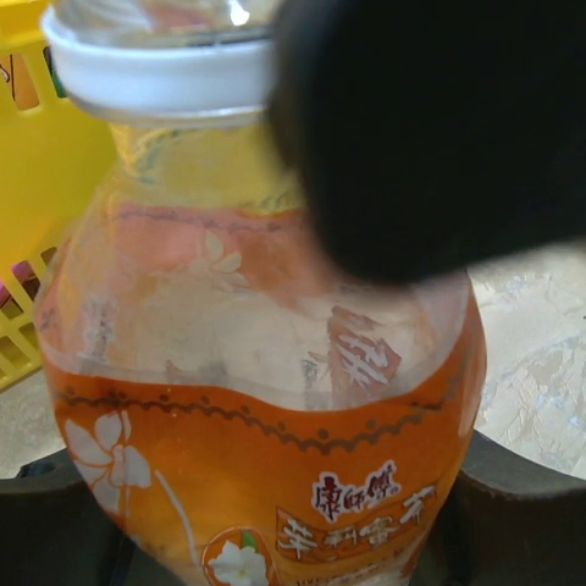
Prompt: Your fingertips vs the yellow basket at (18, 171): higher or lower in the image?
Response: lower

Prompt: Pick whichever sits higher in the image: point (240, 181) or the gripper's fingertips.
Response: point (240, 181)

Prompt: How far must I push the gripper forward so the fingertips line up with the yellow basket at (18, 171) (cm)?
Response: 9.1 centimeters

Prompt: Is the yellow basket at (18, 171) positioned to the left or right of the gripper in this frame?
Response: left

